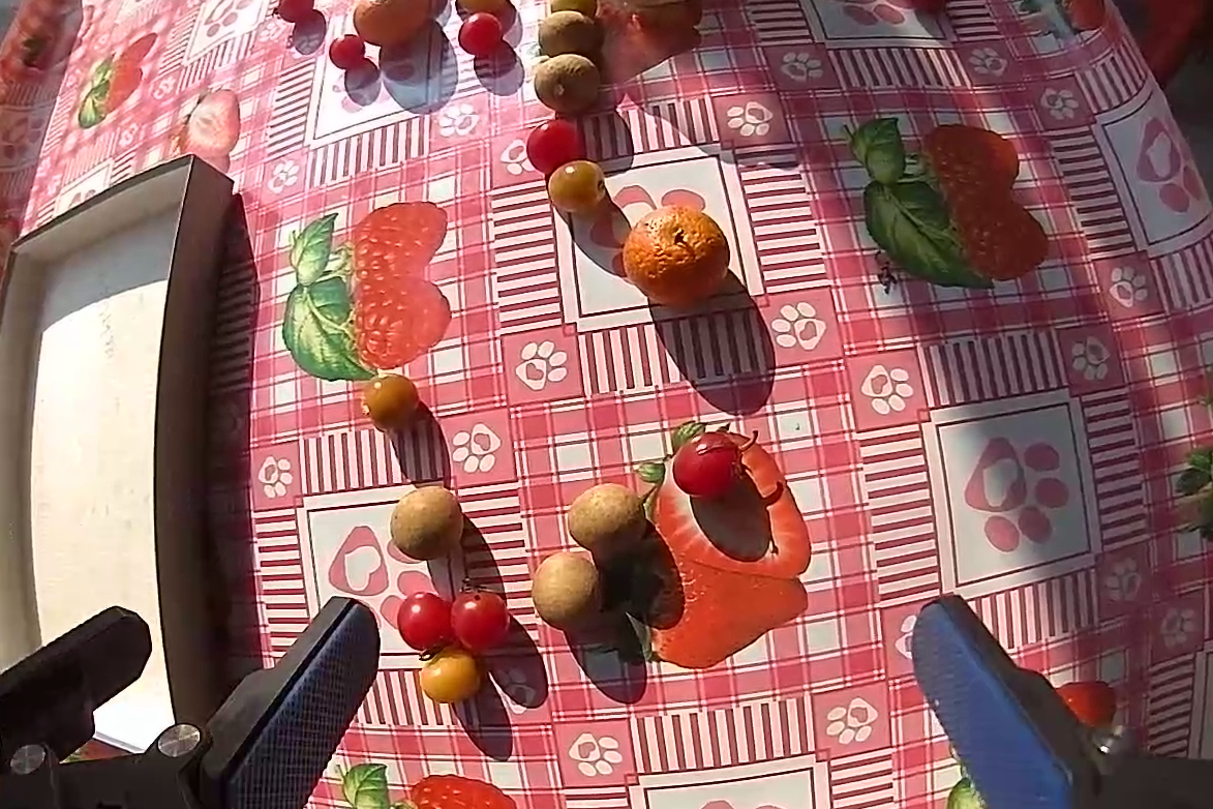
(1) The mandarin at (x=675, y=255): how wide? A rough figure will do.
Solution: Somewhere near 0.04 m.
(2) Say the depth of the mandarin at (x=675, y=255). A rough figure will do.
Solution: The camera is 0.21 m from the mandarin at (x=675, y=255).
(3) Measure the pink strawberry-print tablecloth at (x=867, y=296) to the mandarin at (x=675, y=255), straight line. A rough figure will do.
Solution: Roughly 0.08 m.
